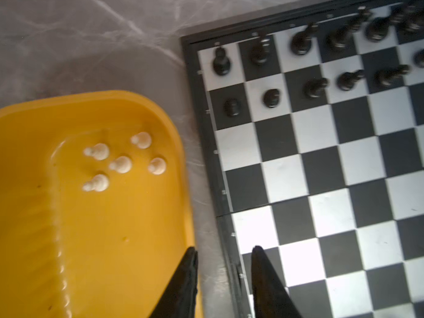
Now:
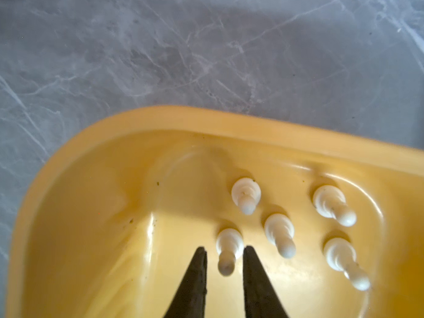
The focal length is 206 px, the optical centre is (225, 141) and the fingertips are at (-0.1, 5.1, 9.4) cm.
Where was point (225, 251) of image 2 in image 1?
[96, 186]
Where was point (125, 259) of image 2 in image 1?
[41, 211]
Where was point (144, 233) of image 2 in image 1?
[52, 195]
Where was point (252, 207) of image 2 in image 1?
[101, 155]
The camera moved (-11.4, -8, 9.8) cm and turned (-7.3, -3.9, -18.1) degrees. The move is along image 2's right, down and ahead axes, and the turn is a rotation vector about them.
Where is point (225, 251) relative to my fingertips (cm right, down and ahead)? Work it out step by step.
In image 1: (96, 186)
Lens distortion: small
Without the rotation = (96, 186) rotated by (7.3, 3.9, 18.1) degrees = (112, 120)
Disparity in y = 120 - 251 = -131 px
Pixels from centre = 120 - 141 = -21 px
Depth = (focal length · move down - pixels from centre · move ahead) / disparity = (206 · (-8) - (-21) · 9.8) / (-131) = (-1648 - (-205.8)) / (-131) = -1442.2 / (-131) = 11.0 cm
Right of the camera ≈ 0.0 cm
Down from the camera ≈ 5.5 cm
From the fingertips = (right, down, depth) - fingertips = (0.0, 5.5, 11.0) - (-0.1, 5.1, 9.4) = (0.1, 0.4, 1.6) cm
If I closed now, would that point be between the fingertips? maybe
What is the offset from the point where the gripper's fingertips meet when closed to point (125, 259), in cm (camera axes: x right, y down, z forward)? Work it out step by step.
In image 1: (41, 211)
Lens distortion: small
Without the rotation = (41, 211) rotated by (7.3, 3.9, 18.1) degrees = (60, 127)
Disparity in y = 127 - 259 = -132 px
Pixels from centre = 127 - 141 = -14 px
Depth = (focal length · move down - pixels from centre · move ahead) / disparity = (206 · (-8) - (-14) · 9.8) / (-132) = (-1648 - (-137.2)) / (-132) = -1510.8 / (-132) = 11.4 cm
Right of the camera ≈ -5.5 cm
Down from the camera ≈ 6.1 cm
From the fingertips = (right, down, depth) - fingertips = (-5.5, 6.1, 11.4) - (-0.1, 5.1, 9.4) = (-5.4, 1.0, 2.0) cm
If I closed now, would that point be between the fingertips? no
